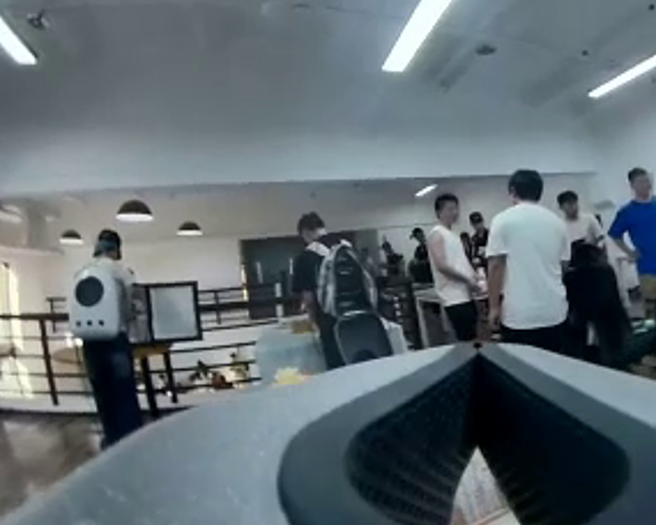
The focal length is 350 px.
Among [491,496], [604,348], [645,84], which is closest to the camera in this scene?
[491,496]

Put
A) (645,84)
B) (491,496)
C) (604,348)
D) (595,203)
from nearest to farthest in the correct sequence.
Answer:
(491,496) → (604,348) → (645,84) → (595,203)

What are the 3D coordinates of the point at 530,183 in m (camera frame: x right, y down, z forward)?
(1.128, -0.429, 1.713)

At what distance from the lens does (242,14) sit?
295.6 cm

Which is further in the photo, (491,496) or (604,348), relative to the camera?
(604,348)

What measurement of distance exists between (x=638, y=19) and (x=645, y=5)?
222mm

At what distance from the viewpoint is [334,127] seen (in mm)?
3663

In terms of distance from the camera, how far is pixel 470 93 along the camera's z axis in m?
3.862

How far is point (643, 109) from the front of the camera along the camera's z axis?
3.170 metres

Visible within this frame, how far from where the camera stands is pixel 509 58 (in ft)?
10.282

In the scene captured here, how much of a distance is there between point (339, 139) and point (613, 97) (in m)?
4.186

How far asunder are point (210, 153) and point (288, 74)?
1.148 metres

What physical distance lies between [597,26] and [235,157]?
404.2 cm

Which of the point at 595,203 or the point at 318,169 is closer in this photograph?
the point at 318,169

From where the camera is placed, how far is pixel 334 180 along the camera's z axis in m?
3.683

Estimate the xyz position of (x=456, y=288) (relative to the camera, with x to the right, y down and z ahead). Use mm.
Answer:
(1033, 250, 2802)

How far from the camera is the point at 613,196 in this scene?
158.79 inches

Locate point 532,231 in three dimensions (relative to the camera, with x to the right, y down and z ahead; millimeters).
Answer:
(1053, -130, 1614)

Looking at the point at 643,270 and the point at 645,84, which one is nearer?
the point at 643,270

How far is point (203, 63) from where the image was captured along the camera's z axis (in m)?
3.443

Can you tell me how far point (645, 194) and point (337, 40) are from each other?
3.457m

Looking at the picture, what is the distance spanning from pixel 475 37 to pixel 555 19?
2.913 ft

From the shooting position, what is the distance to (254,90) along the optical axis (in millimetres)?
3534
